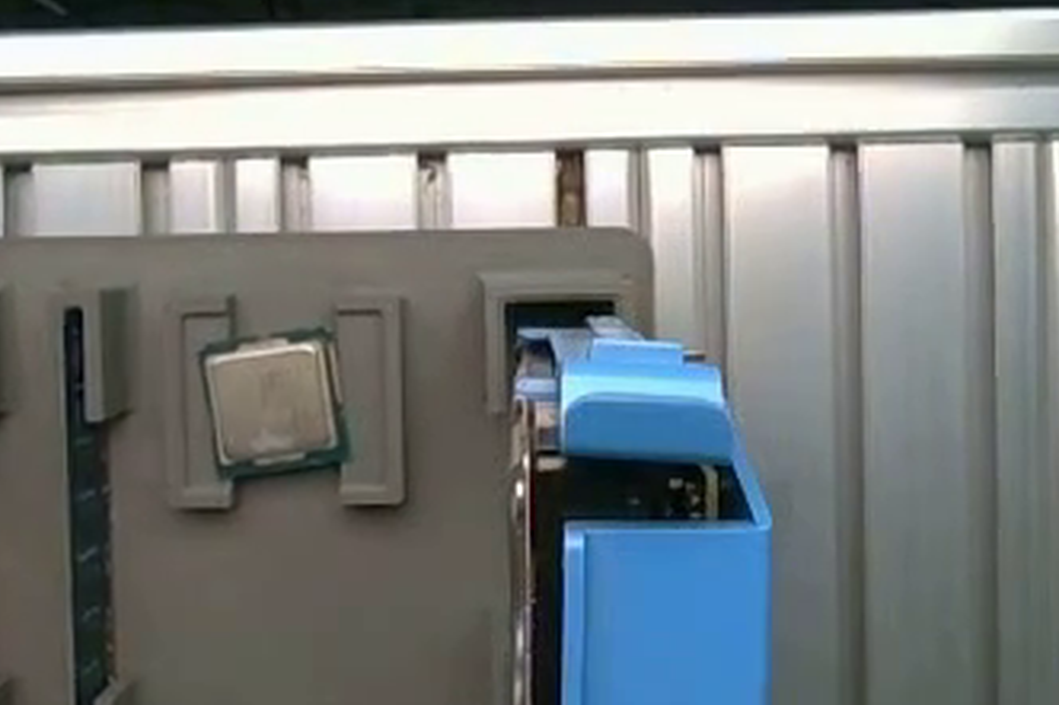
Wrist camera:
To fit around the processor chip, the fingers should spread 0.035 metres.
